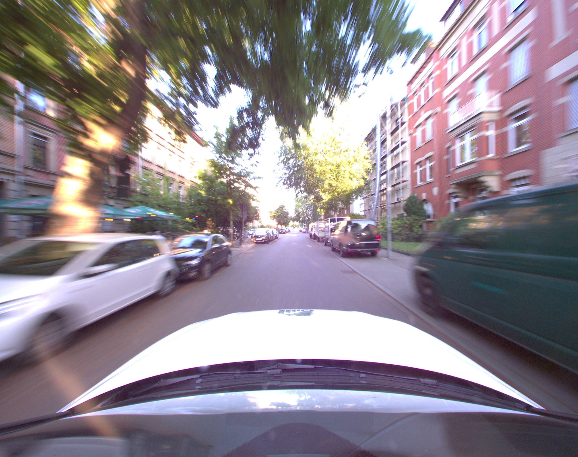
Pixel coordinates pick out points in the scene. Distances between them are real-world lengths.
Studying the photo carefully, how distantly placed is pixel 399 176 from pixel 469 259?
25114 mm

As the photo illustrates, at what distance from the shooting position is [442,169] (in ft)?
57.6

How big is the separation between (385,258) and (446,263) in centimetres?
743

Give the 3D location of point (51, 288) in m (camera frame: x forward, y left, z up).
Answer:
(2.74, 3.06, -0.77)

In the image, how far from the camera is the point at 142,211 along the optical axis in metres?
14.7

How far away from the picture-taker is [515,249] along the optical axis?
228 cm

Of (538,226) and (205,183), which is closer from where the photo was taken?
(538,226)

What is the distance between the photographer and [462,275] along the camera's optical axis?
2.94 metres

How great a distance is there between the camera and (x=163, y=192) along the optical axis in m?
24.5

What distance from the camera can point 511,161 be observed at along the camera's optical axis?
39.3 feet

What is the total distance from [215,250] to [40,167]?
47.6 feet

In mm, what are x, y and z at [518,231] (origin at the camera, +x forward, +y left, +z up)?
(2268, -2365, -45)

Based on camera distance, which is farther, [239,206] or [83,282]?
[239,206]

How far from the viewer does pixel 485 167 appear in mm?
12739

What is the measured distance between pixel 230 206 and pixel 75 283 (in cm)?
1485

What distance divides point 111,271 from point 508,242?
18.2 ft

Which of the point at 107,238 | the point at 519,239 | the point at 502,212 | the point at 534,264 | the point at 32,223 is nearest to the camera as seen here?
the point at 534,264

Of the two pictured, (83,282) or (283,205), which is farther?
(283,205)

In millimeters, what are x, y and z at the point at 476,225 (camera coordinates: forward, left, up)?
(2802, -2376, 27)

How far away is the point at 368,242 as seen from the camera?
420 inches

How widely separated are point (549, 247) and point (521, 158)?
14.2 metres

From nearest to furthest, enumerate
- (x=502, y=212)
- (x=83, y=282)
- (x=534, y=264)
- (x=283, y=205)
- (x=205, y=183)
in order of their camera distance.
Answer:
(x=534, y=264) → (x=502, y=212) → (x=83, y=282) → (x=205, y=183) → (x=283, y=205)

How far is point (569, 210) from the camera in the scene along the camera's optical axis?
6.15 feet
